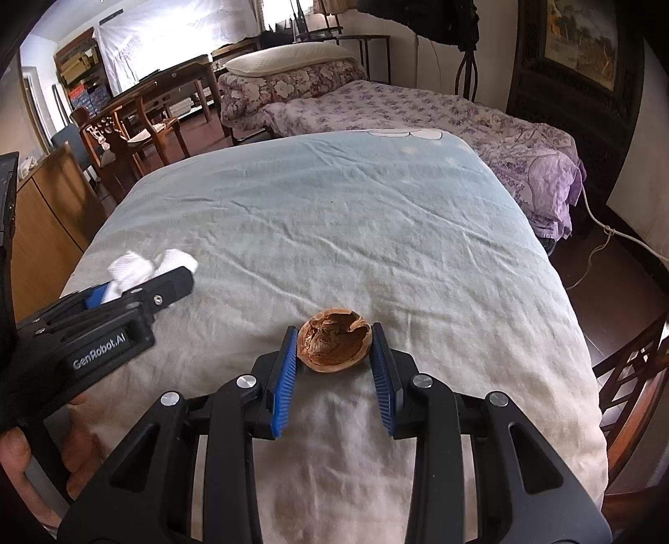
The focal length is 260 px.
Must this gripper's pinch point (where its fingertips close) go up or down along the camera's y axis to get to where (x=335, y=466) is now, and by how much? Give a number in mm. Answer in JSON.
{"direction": "down", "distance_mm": 49}

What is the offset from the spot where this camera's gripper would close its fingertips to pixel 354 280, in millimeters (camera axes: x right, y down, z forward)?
(10, -29, 17)

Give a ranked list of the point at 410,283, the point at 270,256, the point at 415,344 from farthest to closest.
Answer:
the point at 270,256 > the point at 410,283 > the point at 415,344

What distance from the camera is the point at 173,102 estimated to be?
2196mm

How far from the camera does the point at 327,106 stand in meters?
1.03

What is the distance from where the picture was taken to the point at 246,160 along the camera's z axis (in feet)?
0.84

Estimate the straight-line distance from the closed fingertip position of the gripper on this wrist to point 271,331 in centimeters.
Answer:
3.6

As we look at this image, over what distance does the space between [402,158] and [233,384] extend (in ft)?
0.75

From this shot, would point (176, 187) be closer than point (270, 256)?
No

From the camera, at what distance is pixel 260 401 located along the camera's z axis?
6.8 cm

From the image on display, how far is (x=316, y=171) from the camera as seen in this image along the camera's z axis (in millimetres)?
221

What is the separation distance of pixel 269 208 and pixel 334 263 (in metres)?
0.08

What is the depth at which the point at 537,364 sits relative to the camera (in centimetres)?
9.7

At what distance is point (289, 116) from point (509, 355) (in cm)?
102.6

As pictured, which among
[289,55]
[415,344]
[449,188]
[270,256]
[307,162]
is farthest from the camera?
[289,55]

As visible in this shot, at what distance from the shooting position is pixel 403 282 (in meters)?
0.14

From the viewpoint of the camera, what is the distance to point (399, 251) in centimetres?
15.5

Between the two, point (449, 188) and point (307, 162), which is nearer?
point (449, 188)

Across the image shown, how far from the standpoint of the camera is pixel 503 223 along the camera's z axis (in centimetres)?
16.3

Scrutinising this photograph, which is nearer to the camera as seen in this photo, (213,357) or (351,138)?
(213,357)

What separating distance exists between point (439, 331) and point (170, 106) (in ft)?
11.77

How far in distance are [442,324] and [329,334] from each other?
0.190 feet

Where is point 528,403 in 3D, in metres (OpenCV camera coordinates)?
(0.094, 0.066, 0.086)

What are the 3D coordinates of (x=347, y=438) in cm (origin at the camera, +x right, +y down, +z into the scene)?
(0.5, 7.4, 9.5)

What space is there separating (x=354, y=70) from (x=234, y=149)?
55.02 inches

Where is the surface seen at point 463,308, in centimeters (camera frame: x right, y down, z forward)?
(6.9, 2.2, 12.6)

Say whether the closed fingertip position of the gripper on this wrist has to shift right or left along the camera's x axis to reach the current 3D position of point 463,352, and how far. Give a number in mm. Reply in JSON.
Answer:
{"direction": "right", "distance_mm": 62}
